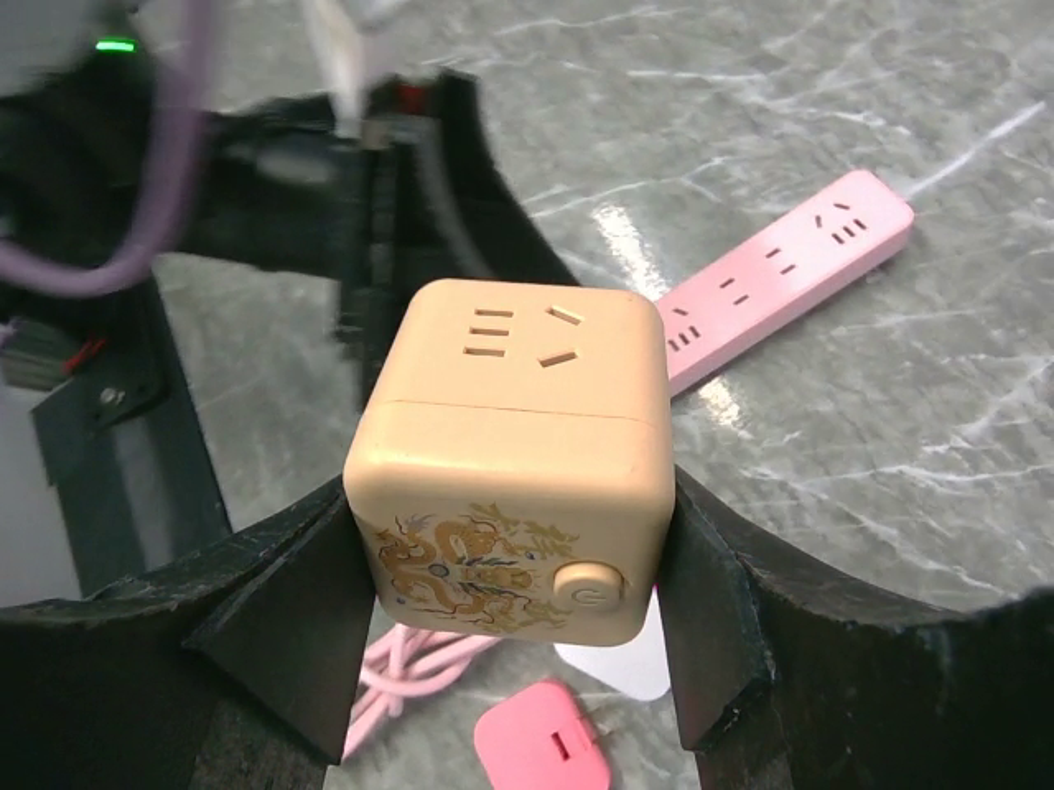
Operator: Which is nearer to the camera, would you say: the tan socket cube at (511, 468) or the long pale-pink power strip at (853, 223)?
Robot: The tan socket cube.
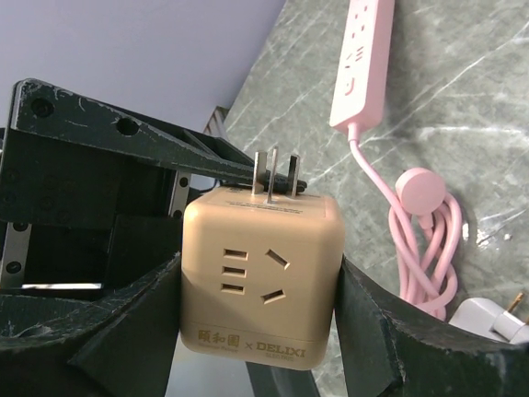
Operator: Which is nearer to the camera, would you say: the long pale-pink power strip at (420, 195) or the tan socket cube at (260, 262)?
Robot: The tan socket cube.
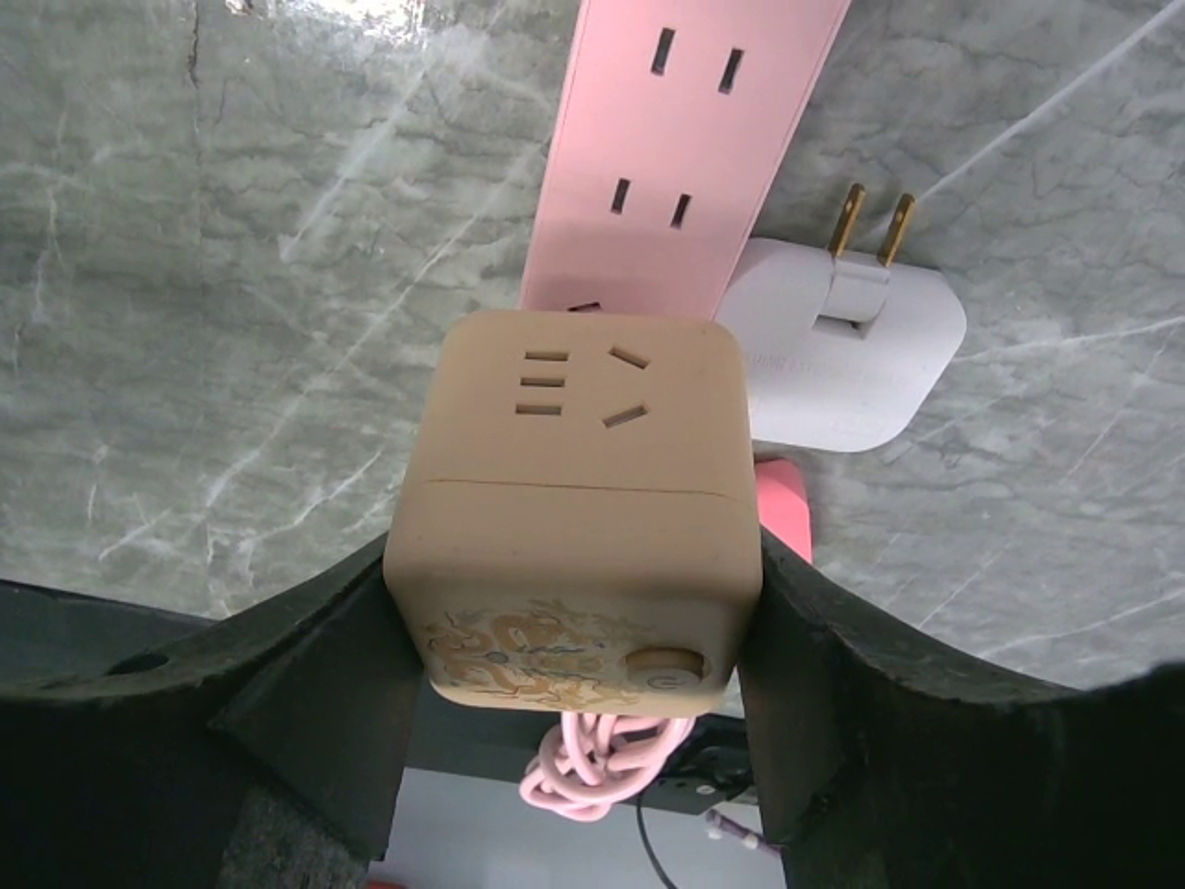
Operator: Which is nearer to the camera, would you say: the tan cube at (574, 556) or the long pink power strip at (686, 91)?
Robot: The tan cube.
